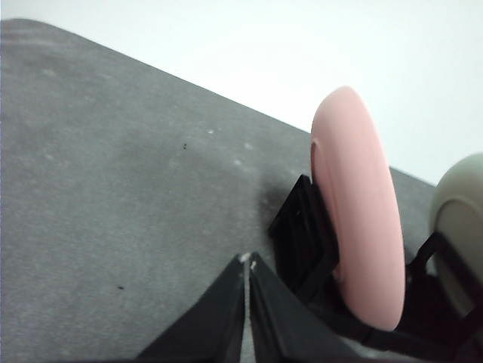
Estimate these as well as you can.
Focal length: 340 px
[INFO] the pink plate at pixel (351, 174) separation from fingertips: 11.8cm.
